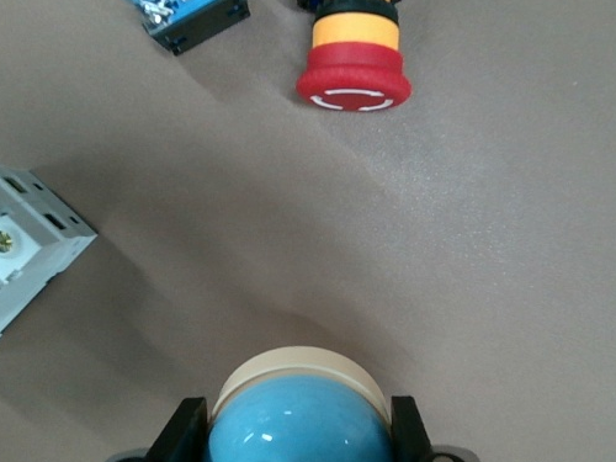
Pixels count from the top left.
What distance is there between the blue bell at (x=298, y=445) and pixel (x=394, y=60)? Use cm.

I'd say 11.6 centimetres.

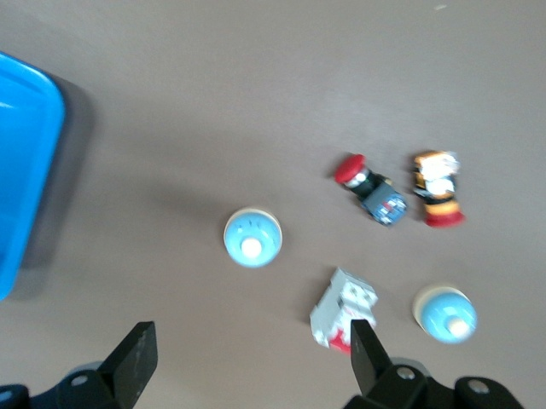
What distance is there between pixel (x=337, y=45) and the light blue bell at (x=252, y=238)? Use cm.

I'd say 21.1 centimetres.

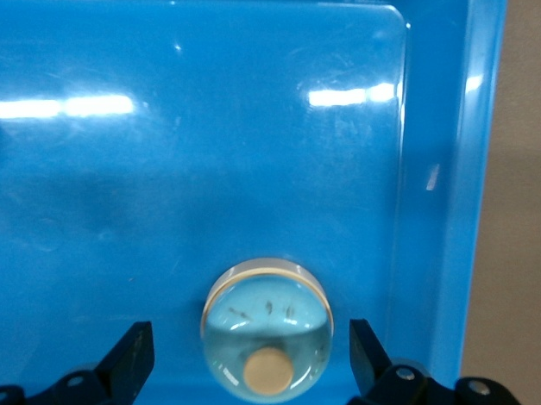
What distance is there between the tray at (x=167, y=169) and the light blue bell at (x=266, y=329)? Use cm.

I'd say 8.5 centimetres.

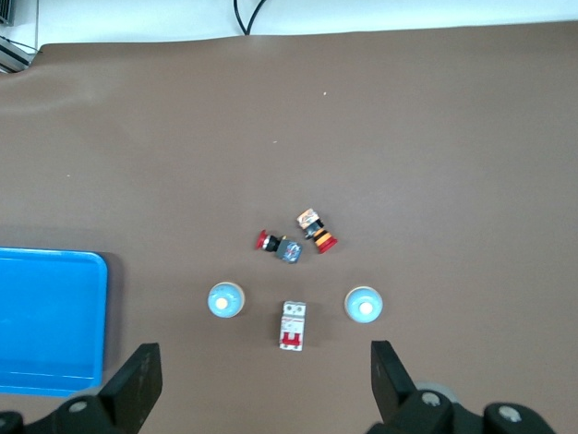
What distance is there between the blue bells at (x=224, y=301) and pixel (x=176, y=187)? Use cm.

I'd say 23.1 centimetres.

